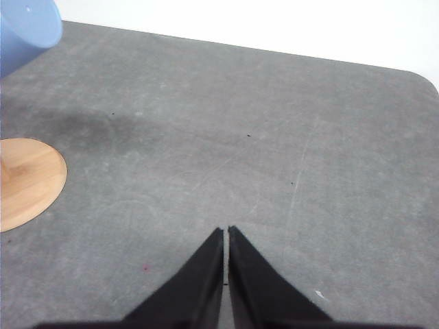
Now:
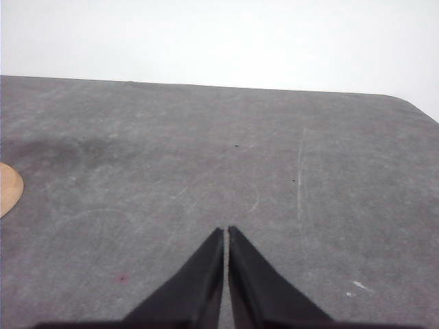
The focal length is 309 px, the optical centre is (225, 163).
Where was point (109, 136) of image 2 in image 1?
[135, 113]
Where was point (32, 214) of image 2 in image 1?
[77, 201]
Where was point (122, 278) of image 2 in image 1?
[145, 268]
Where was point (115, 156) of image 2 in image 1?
[141, 140]
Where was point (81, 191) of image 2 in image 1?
[113, 179]
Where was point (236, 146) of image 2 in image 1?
[248, 136]
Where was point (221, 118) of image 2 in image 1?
[239, 96]
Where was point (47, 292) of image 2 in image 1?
[93, 275]
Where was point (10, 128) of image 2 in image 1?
[48, 96]
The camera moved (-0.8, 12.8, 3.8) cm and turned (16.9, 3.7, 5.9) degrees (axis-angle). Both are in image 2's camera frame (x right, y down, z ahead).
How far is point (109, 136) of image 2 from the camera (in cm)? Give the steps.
In image 1: (135, 113)
Lens distortion: small
Without the rotation = (135, 113) rotated by (-16.9, -3.7, -5.9) degrees = (113, 215)
Parallax in y = 215 - 136 = 79 px
Pixels from centre = 215 - 163 = 52 px
Depth = (focal length · move down - pixels from centre · move ahead) / parallax = (309 · 12.8 - 52 · 3.8) / 79 = (3955.2 - 197.6) / 79 = 3757.6 / 79 = 47.6 cm
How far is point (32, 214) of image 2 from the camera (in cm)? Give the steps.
In image 1: (77, 201)
Lens distortion: small
Without the rotation = (77, 201) rotated by (-16.9, -3.7, -5.9) degrees = (46, 322)
Parallax in y = 322 - 214 = 108 px
Pixels from centre = 322 - 163 = 159 px
Depth = (focal length · move down - pixels from centre · move ahead) / parallax = (309 · 12.8 - 159 · 3.8) / 108 = (3955.2 - 604.2) / 108 = 3351 / 108 = 31.0 cm
